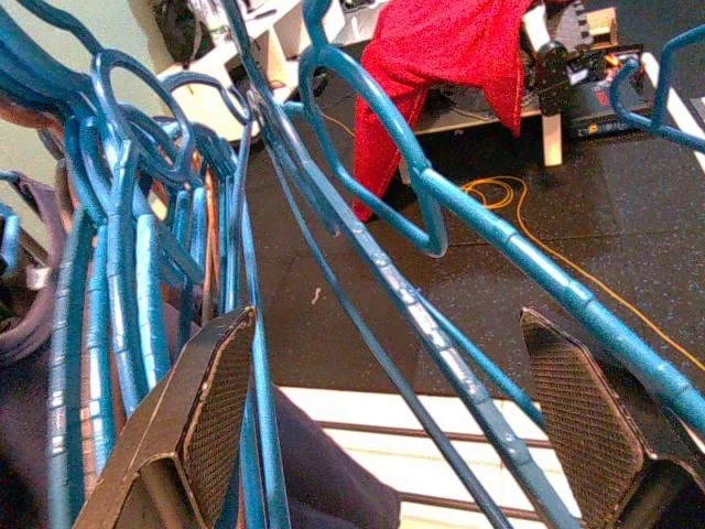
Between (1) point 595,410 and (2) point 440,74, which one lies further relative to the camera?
(2) point 440,74

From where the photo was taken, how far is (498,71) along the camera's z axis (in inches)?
40.35

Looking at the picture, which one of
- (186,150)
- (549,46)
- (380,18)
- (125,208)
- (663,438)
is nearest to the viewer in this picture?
(663,438)

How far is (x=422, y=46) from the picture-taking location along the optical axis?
3.632 ft

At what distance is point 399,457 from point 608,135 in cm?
111.8

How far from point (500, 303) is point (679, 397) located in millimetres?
962

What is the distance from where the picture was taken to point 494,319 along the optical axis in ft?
3.171

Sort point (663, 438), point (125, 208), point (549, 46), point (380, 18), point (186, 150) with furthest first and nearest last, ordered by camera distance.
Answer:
point (380, 18) > point (549, 46) > point (186, 150) > point (125, 208) > point (663, 438)

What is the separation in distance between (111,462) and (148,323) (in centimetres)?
4.9

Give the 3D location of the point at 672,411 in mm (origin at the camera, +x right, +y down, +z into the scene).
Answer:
(49, 24, 69)

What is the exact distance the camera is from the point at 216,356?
0.082 metres

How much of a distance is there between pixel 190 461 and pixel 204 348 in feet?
0.070

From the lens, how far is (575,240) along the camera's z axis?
1.054 m

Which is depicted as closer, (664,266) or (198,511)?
(198,511)

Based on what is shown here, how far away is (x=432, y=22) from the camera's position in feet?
3.653

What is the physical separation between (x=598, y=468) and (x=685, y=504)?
12 mm

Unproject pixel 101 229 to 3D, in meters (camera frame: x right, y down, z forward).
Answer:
(-0.079, -0.009, 0.138)

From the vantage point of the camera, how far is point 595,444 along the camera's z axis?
7.6 centimetres

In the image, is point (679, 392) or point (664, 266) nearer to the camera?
point (679, 392)

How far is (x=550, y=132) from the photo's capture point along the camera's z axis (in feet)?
4.071

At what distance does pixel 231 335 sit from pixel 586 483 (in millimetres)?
73

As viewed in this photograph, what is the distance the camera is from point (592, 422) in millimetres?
77

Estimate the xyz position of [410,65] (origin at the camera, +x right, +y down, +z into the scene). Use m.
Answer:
(0.135, -0.474, 1.083)
